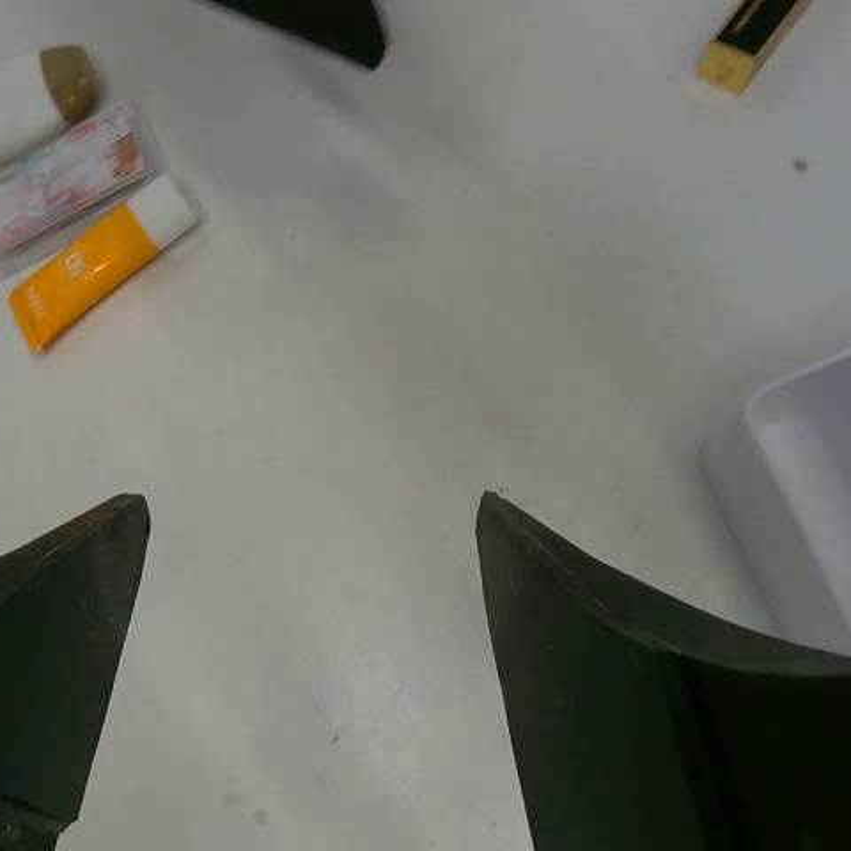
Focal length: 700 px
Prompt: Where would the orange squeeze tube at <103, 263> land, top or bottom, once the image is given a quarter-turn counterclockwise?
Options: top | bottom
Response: bottom

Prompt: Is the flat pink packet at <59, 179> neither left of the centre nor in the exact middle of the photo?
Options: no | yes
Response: no

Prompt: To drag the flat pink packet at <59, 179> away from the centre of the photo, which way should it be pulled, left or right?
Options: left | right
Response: left

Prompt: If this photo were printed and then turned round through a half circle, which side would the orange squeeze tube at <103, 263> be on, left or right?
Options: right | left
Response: right

